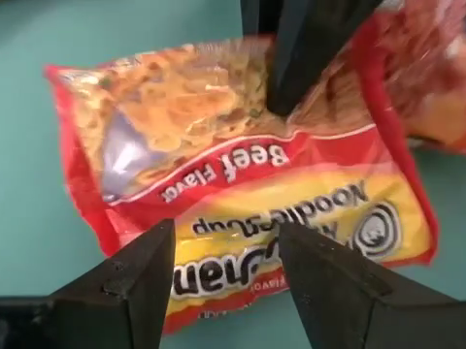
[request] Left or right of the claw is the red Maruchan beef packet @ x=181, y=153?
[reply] Left
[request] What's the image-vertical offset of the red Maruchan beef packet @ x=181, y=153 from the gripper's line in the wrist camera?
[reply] Up by 0.025 metres
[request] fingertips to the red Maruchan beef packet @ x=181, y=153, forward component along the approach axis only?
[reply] 0.011 metres
